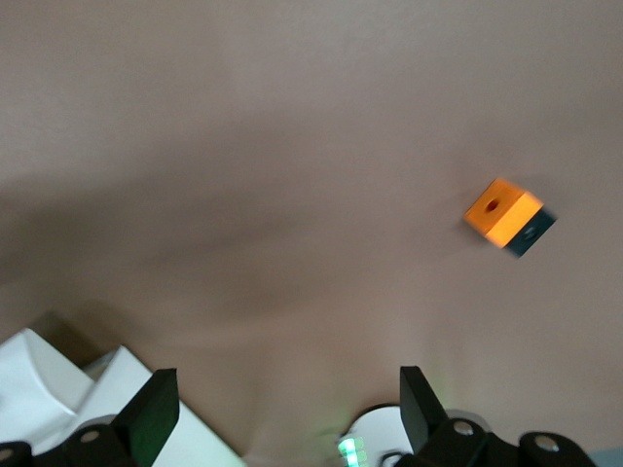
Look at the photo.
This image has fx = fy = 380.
(1) the depth at the point at 293,172?
[A] 52.4 cm
[B] 29.7 cm
Solution: A
(2) Determine whether the point at 421,334 or the point at 254,66 is closer to the camera.
[A] the point at 254,66
[B] the point at 421,334
Solution: A
(3) Which has the larger depth value, the point at 128,33 or the point at 451,316?
[A] the point at 451,316
[B] the point at 128,33
Solution: A
(4) I want to know how far the point at 501,443 is from the camera.
[A] 4.9 cm
[B] 10.5 cm
Solution: B
(5) Please determine how far apart the point at 501,443 and the point at 128,33 are.
[A] 53.3 cm
[B] 205.0 cm
[C] 104.6 cm
Solution: A
(6) Tell me how far it is between the point at 293,172 and the point at 254,66.
[A] 23.7 cm
[B] 14.3 cm
[C] 39.1 cm
Solution: B
(7) Let me know the depth of the point at 176,285.
[A] 108.8 cm
[B] 58.6 cm
[C] 202.1 cm
Solution: B
